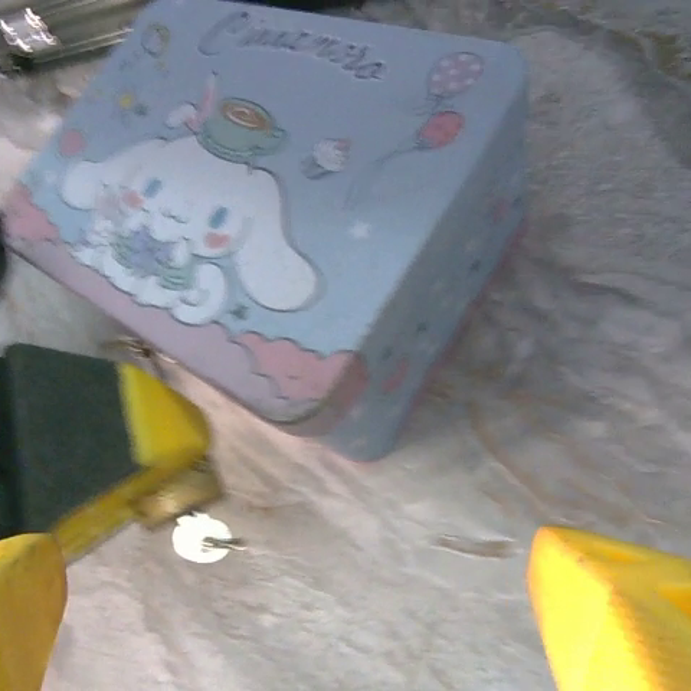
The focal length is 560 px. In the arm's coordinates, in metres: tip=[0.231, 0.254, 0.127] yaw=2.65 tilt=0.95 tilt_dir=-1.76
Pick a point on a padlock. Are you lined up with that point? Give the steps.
Padlock: at (176, 497)
Spot straight below the gripper: (430, 584)
Gap right in the picture: about -0.073 m
Gap up in the picture: about 0.028 m
Picture right, in the arm's axes = (cos(yaw), sin(yaw)) = (cos(2.65), sin(2.65)) = (-0.882, 0.472)
Picture up, in the arm's axes = (-sin(yaw), cos(yaw)) = (-0.472, -0.882)
Move = gap right * picture right + gap up * picture up = -0.073 * (-0.882, 0.472) + 0.028 * (-0.472, -0.882) = (0.051, -0.059) m
Target = tip + move = (0.231, 0.254) + (0.051, -0.059) = (0.282, 0.195) m
Distance to move = sqrt(0.051^2 + (-0.059)^2) = 0.078 m
Lined up (within 0.02 m)? 0.078 >= 0.02, so no
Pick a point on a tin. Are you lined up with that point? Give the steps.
Tin: at (305, 187)
Spot straight below the gripper: (430, 584)
Gap right in the picture: about -0.009 m
Gap up in the picture: about 0.108 m
Picture right, in the arm's axes = (cos(yaw), sin(yaw)) = (cos(2.65), sin(2.65)) = (-0.882, 0.472)
Picture up, in the arm's axes = (-sin(yaw), cos(yaw)) = (-0.472, -0.882)
Move = gap right * picture right + gap up * picture up = -0.009 * (-0.882, 0.472) + 0.108 * (-0.472, -0.882) = (-0.043, -0.100) m
Target = tip + move = (0.231, 0.254) + (-0.043, -0.100) = (0.188, 0.154) m
Distance to move = sqrt((-0.043)^2 + (-0.100)^2) = 0.109 m
Lined up (within 0.02 m)? 0.109 >= 0.02, so no
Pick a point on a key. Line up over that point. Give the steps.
Key: at (206, 543)
Spot straight below the gripper: (430, 584)
Gap right in the picture: about -0.086 m
Gap up in the picture: about 0.017 m
Picture right, in the arm's axes = (cos(yaw), sin(yaw)) = (cos(2.65), sin(2.65)) = (-0.882, 0.472)
Picture up, in the arm's axes = (-sin(yaw), cos(yaw)) = (-0.472, -0.882)
Move = gap right * picture right + gap up * picture up = -0.086 * (-0.882, 0.472) + 0.017 * (-0.472, -0.882) = (0.068, -0.056) m
Target = tip + move = (0.231, 0.254) + (0.068, -0.056) = (0.299, 0.198) m
Distance to move = sqrt(0.068^2 + (-0.056)^2) = 0.088 m
Lined up before moving (within 0.02 m)? 0.088 >= 0.02, so no
